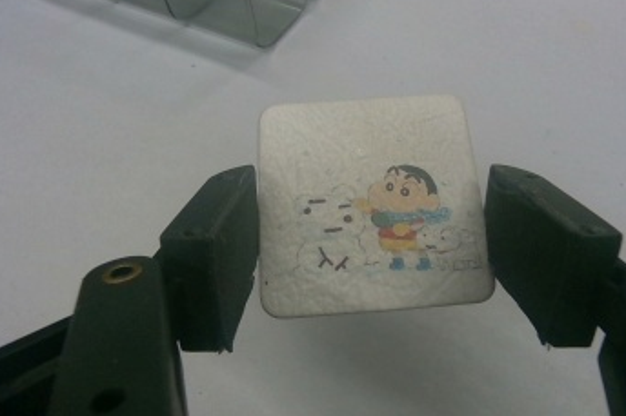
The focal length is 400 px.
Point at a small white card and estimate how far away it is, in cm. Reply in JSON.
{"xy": [372, 204], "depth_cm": 8.9}
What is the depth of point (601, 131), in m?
0.20
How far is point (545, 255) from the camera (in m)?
0.07
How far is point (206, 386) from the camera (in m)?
0.14
